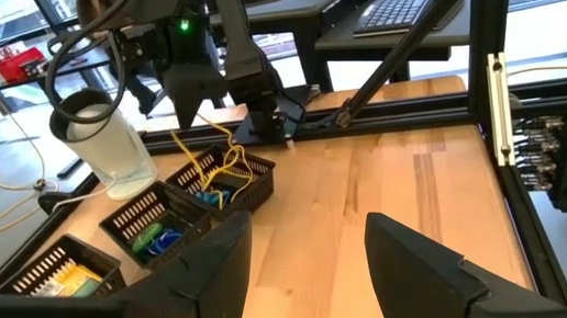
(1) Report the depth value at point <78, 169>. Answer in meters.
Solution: Around 2.815 m.
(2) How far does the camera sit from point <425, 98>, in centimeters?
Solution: About 63.0 cm from the camera.
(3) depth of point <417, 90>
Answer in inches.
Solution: The camera is 27.4 in from point <417, 90>.
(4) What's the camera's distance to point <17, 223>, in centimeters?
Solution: I'd say 226.7 cm.
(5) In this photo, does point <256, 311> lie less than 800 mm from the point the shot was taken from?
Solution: yep
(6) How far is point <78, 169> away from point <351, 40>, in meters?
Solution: ~2.725 m
